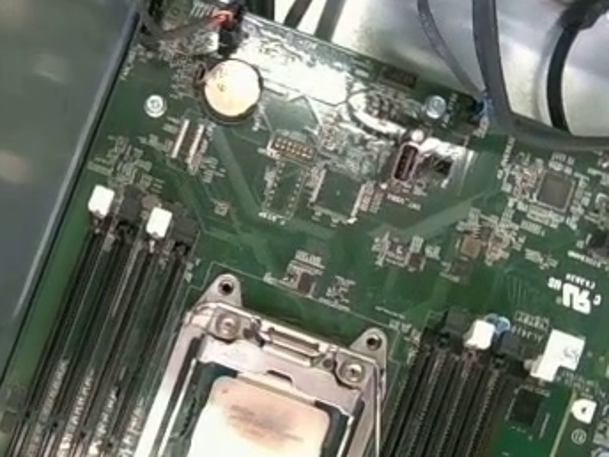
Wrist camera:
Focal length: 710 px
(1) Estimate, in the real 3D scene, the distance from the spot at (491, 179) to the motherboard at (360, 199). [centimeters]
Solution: 4.8 centimeters
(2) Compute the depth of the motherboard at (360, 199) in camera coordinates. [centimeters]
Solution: 25.8 centimeters
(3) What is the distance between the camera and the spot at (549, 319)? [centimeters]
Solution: 26.4 centimeters
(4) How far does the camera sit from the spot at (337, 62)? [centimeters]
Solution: 26.2 centimeters
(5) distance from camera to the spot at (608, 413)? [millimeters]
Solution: 264 millimeters
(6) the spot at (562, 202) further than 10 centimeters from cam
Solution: Yes
